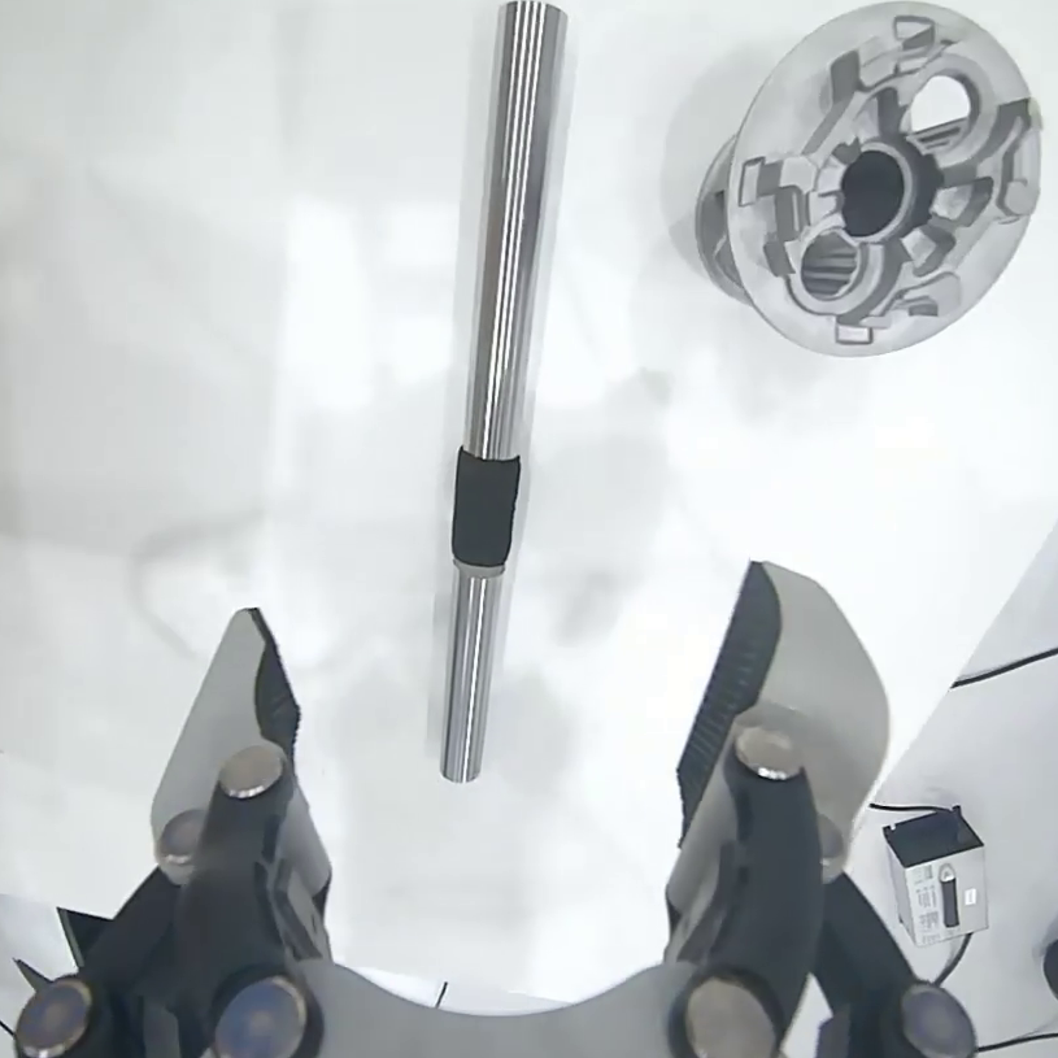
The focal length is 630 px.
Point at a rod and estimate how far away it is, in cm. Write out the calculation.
Location: (497, 393)
Endpoints: (462, 782), (535, 2)
Span in pixels = √((535 − 462)² + (782 − 2)²) = 783 px
Real span ≈ 23.6 cm
Distance = focal length × real span ÷ span in pixels = 630 × 23.6 ÷ 783 = 19.0 cm
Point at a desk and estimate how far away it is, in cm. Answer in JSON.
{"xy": [36, 210], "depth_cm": 16.6}
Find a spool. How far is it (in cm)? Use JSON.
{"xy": [873, 227], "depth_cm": 11.5}
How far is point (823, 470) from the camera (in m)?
0.193
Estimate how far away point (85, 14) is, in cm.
14.5
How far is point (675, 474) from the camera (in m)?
0.195
